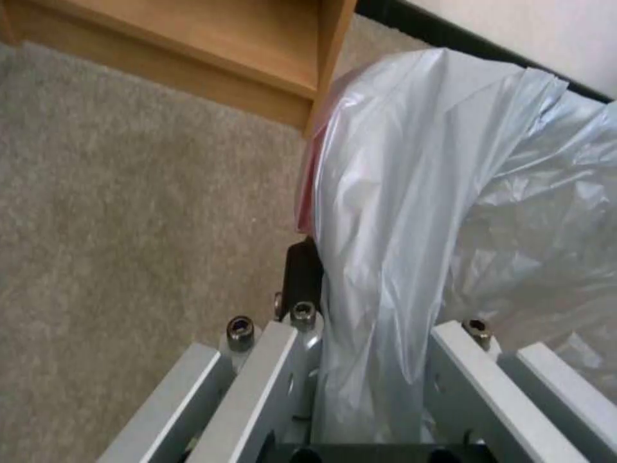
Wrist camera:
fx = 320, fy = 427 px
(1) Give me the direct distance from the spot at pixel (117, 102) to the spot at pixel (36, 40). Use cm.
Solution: 10.8 cm.
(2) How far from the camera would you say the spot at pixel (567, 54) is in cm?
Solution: 71.9 cm.
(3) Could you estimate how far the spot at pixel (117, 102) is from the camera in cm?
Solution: 39.0 cm.
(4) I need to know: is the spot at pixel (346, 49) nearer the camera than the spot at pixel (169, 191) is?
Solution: No.
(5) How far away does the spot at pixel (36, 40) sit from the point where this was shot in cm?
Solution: 37.9 cm.
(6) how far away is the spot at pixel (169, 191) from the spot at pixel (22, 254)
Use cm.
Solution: 14.5 cm.
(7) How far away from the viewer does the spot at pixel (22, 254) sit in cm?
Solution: 30.6 cm.
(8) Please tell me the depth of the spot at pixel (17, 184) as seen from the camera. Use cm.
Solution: 32.5 cm.
